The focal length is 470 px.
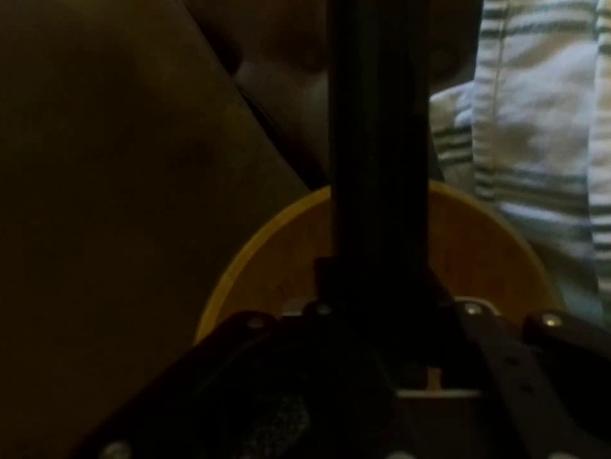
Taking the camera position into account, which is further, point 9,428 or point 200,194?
point 200,194

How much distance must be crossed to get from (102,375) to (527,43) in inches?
14.33

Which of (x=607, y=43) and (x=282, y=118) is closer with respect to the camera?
(x=607, y=43)

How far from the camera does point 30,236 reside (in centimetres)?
34.4

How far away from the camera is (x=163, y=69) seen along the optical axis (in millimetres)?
442

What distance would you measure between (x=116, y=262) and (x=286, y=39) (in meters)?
0.255

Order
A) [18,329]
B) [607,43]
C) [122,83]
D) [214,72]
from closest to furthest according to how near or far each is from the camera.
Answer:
[607,43] → [18,329] → [122,83] → [214,72]

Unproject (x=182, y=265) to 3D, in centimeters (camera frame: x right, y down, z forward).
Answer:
(-10.4, 3.0, 39.1)

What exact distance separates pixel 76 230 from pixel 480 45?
320mm

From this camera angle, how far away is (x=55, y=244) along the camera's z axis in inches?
13.82

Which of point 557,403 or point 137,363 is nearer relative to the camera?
point 557,403

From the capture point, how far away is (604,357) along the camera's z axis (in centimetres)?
10.8

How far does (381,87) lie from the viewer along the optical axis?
13.3 cm

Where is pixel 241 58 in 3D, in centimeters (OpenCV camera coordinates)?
(-6.9, -18.2, 49.5)

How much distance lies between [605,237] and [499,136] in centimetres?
9.0

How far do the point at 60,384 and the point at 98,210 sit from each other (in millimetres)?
134

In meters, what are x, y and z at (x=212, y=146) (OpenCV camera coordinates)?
(-0.088, -0.079, 0.440)

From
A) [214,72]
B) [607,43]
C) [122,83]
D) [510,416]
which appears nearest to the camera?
[510,416]

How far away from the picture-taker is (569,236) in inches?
12.42

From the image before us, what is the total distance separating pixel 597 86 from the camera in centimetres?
28.0

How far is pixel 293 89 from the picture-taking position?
0.462 m

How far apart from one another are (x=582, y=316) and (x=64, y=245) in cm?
38.2

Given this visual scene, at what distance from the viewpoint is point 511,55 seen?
0.972 feet
